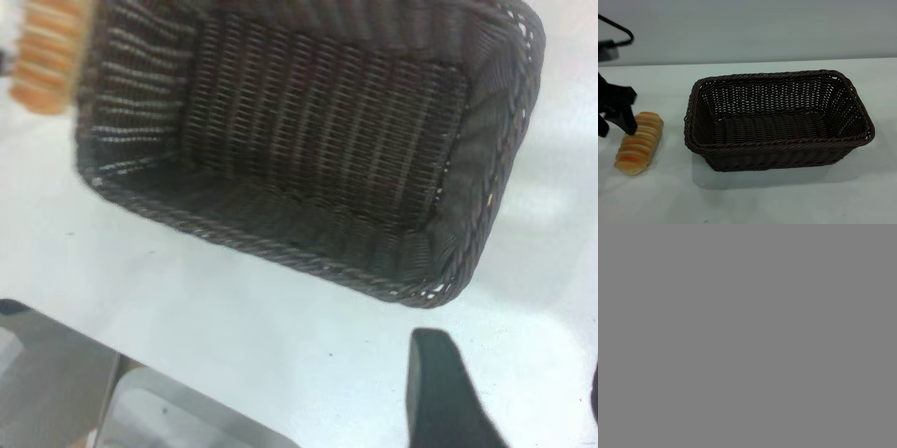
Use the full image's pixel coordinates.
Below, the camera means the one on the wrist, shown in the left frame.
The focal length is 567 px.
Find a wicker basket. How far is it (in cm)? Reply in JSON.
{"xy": [309, 150], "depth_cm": 45.5}
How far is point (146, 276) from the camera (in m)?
0.534
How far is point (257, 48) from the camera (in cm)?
45.4
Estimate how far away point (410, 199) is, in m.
0.432
